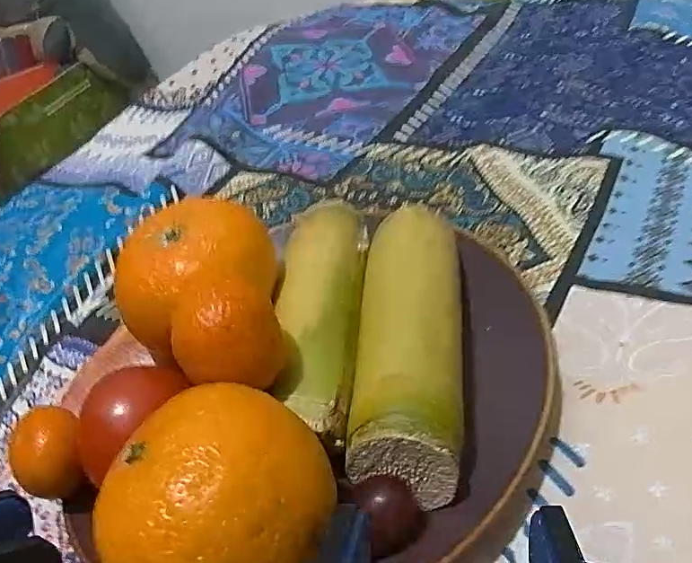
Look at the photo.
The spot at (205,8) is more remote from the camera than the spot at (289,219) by 100.5 centimetres.
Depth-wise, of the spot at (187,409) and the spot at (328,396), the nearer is the spot at (187,409).
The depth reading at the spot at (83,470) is 17.2 centimetres.
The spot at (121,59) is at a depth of 139.9 centimetres.
